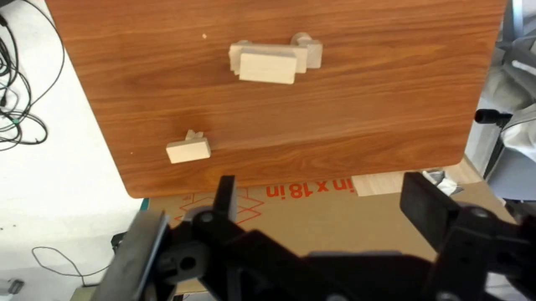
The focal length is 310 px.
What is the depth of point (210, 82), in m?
0.440
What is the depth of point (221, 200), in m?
0.127
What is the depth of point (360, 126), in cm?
48.7
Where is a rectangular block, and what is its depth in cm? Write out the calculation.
Position in the image: (190, 149)
Endpoints: (167, 154), (209, 146)
Size in pixels = √((209 − 167)² + (154 − 146)²) = 43 px
Real size ≈ 6.2 cm
Depth = focal length × real size / size in pixels = 310 × 6.2 / 43 = 44.7 cm
